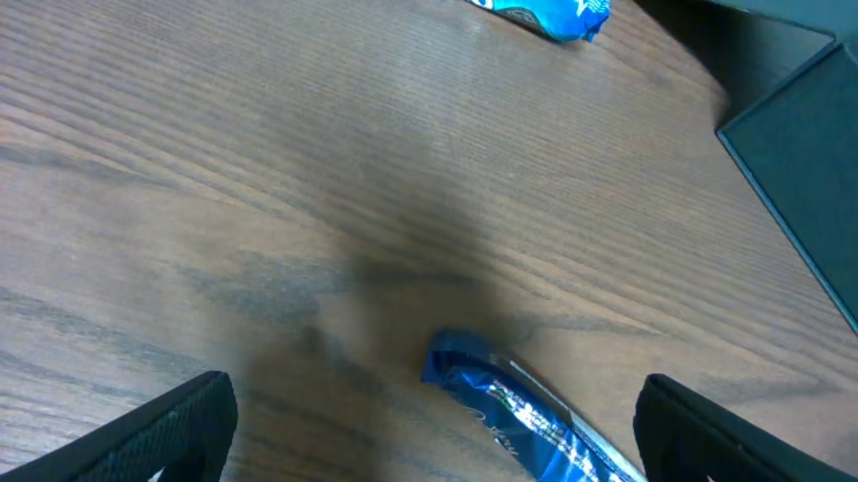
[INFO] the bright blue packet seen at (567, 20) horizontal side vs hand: Right
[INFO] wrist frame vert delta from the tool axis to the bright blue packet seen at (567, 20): Up 78 millimetres
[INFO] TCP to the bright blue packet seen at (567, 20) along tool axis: 236 millimetres
